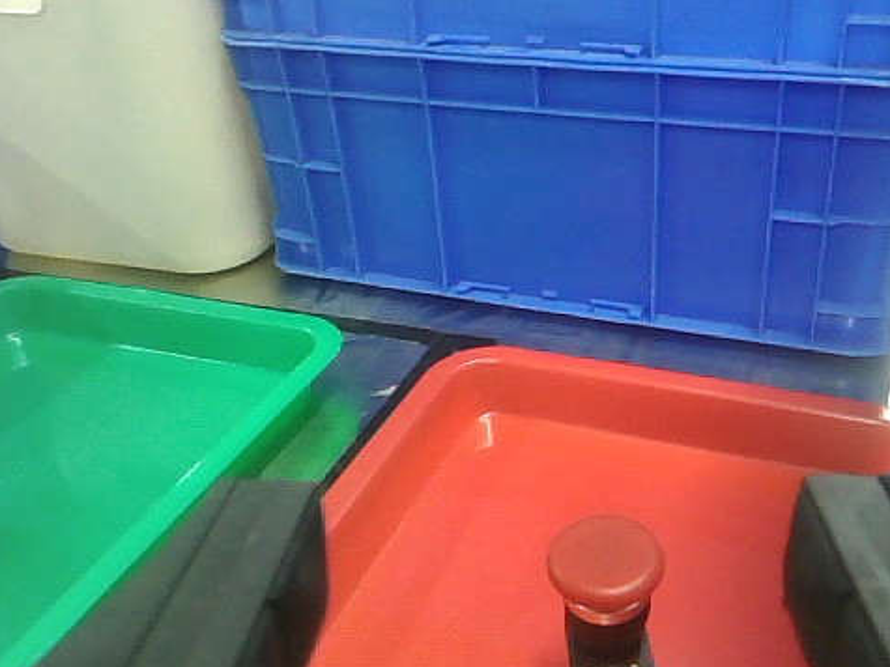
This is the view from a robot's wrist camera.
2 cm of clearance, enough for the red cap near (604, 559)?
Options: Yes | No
No
